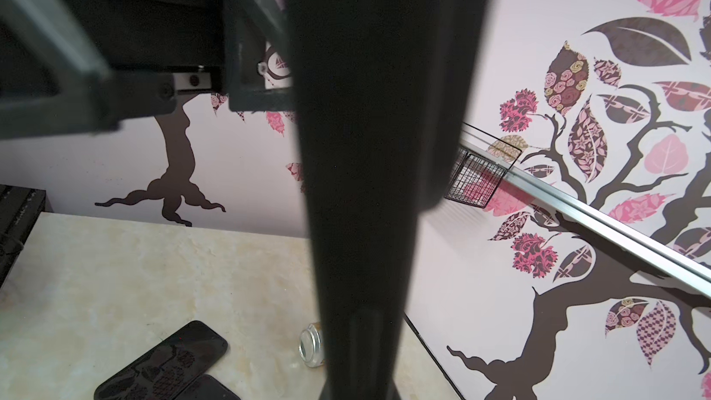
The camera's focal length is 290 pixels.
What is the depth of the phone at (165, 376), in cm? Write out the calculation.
Real size ≈ 7.0 cm
Opposite edges: (144, 354), (179, 392)
Size in the image = √((179 - 144)² + (392 - 354)²) = 52 px
Distance = focal length · real size / size in the image = 290 · 7.0 / 52 = 39.0 cm
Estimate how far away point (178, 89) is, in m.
0.154
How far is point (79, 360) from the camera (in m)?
0.362
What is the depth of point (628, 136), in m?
0.482
